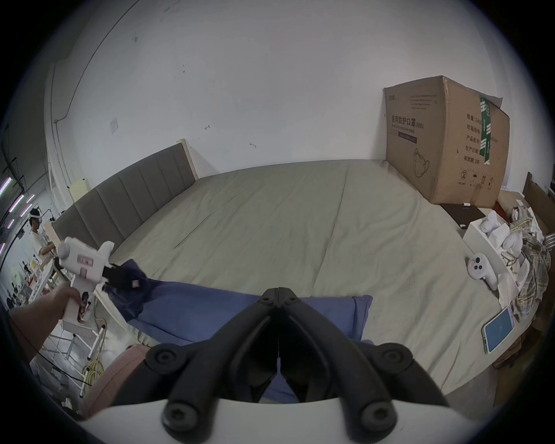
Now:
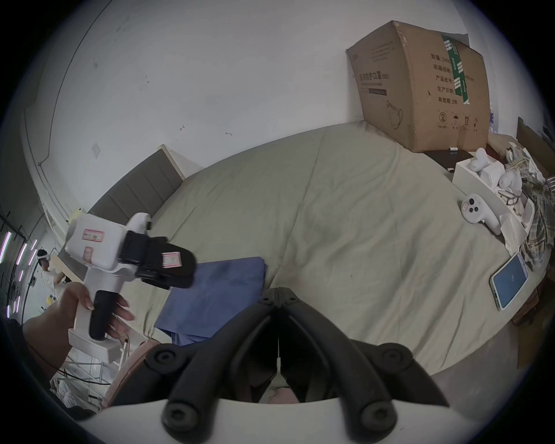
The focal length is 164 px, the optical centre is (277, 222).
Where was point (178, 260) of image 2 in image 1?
moved
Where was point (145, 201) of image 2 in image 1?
[154, 192]
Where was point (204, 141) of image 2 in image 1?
[226, 147]
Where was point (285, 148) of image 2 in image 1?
[309, 173]
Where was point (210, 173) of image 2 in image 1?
[226, 181]
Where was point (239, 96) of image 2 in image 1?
[272, 110]
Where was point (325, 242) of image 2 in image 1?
[352, 283]
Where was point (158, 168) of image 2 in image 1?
[174, 161]
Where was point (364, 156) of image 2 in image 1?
[388, 201]
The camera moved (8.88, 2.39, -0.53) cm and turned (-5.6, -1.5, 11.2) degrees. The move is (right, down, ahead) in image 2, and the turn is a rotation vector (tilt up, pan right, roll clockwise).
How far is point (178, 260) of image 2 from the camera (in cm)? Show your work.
Match in image 1: it moved, so can't triangulate
Depth by eye ≈ 17.1 cm
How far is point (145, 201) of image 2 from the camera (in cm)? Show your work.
Match in image 1: (154, 192)
Lens distortion: too large to triangulate
Depth by eye ≈ 90.0 cm
